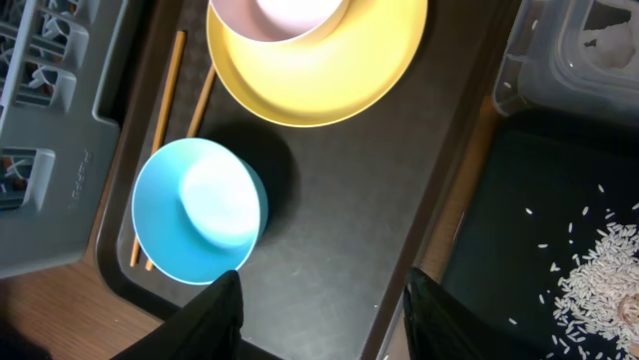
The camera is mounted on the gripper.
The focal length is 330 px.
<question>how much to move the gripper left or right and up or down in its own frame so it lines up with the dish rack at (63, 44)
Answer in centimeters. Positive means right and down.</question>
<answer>[-21.1, -6.2]</answer>
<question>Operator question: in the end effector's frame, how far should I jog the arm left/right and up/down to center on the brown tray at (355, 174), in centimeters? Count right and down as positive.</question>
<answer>[3.2, 4.1]</answer>
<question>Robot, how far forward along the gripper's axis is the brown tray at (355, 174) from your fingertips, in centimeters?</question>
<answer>18.3</answer>
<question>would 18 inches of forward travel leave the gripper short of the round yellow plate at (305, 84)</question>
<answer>no</answer>
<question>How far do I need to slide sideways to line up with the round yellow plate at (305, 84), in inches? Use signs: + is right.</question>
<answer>-0.5</answer>
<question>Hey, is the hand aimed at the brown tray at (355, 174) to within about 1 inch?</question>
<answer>no</answer>
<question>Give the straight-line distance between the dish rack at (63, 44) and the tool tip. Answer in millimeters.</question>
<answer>306</answer>
